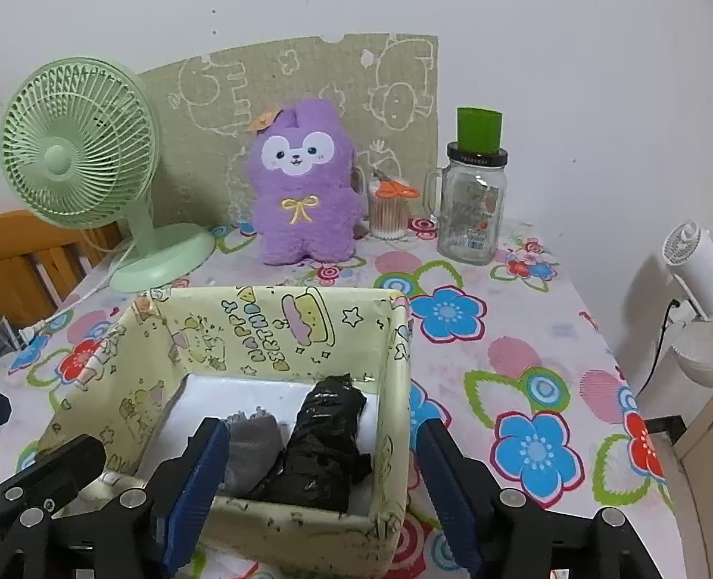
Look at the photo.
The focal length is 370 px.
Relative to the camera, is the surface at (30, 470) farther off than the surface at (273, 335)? No.
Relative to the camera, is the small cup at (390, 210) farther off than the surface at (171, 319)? Yes.
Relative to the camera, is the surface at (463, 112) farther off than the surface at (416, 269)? No.
